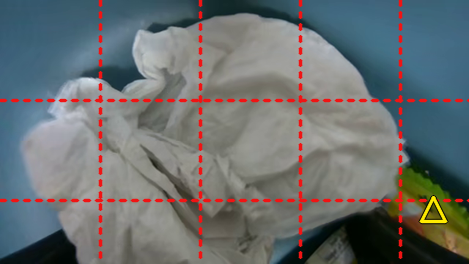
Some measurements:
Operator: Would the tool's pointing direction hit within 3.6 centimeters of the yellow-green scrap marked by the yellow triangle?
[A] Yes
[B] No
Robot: B
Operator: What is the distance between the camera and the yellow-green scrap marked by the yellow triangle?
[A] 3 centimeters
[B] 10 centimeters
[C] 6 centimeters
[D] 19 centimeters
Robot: B
